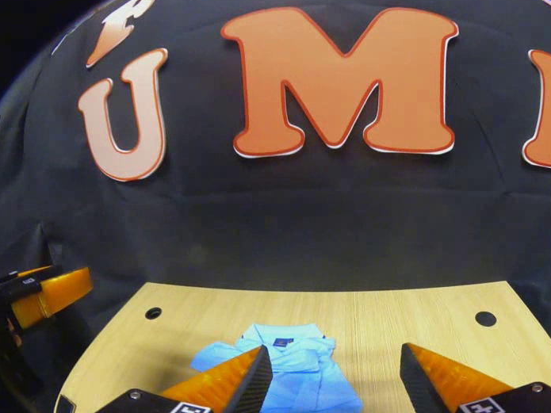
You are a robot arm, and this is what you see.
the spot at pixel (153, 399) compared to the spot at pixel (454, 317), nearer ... spot at pixel (153, 399)
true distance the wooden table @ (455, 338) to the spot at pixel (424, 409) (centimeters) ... 44.5
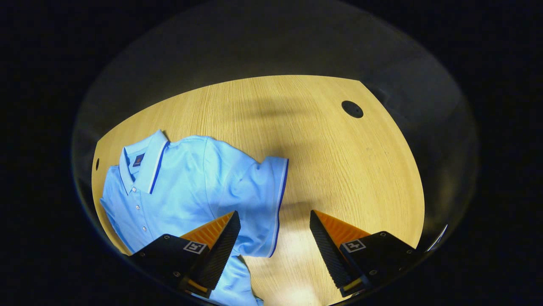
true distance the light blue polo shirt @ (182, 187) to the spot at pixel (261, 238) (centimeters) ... 13.1
